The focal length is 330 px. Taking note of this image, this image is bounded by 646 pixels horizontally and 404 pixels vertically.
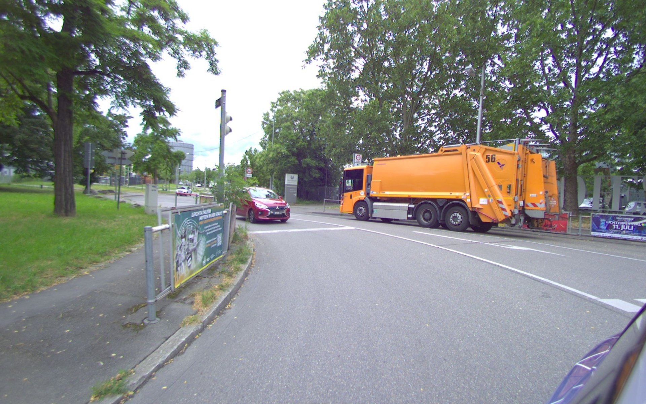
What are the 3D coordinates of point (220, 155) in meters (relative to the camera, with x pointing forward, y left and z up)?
(7.85, 2.30, 0.97)

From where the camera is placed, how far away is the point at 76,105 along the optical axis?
33.1ft

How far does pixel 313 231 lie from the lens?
1122 cm

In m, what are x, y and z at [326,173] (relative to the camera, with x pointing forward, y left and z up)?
(46.97, -1.16, 3.40)

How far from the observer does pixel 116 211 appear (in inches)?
463

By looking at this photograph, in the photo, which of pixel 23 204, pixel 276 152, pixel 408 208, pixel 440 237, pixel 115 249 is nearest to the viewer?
pixel 115 249

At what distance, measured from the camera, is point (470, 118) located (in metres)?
24.2

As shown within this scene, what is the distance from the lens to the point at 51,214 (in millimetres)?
9803

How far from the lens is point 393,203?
15.9m

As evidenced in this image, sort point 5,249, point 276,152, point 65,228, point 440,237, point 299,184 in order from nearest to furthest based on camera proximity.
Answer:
point 5,249, point 65,228, point 440,237, point 276,152, point 299,184

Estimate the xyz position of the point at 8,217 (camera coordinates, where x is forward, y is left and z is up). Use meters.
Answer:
(8.96, 8.31, -0.50)

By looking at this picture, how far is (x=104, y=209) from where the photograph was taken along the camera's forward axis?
12051 mm

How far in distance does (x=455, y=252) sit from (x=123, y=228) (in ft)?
26.7

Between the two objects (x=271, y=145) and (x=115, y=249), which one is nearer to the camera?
(x=115, y=249)

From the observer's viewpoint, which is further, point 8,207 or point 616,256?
point 8,207

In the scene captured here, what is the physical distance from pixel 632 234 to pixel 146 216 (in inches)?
720

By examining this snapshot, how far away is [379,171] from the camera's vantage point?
1675 cm

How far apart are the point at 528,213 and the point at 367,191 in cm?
726

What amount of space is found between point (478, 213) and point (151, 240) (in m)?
12.3

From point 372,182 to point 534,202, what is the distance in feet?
23.5

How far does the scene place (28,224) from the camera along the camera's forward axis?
7.65 m

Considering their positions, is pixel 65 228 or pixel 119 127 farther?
pixel 119 127

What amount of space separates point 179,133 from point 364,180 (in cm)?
5142
